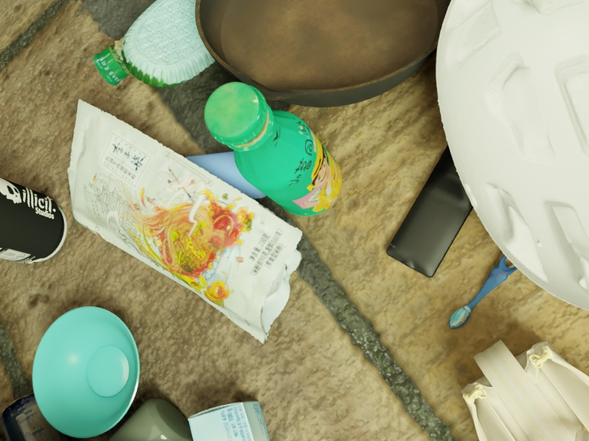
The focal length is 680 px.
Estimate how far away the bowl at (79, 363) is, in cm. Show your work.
Endpoints: (85, 306), (85, 437)
True size ≈ 13.1 cm
Size in the image = 437 − 306 = 131 px
Depth = focal length × true size ÷ size in the image = 680 × 13.1 ÷ 131 = 68.0 cm
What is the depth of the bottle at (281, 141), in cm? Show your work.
Endpoints: (211, 94), (333, 204)
True size ≈ 13.7 cm
Size in the image = √((333 − 211)² + (204 − 94)²) = 164 px
Depth = focal length × true size ÷ size in the image = 680 × 13.7 ÷ 164 = 56.8 cm
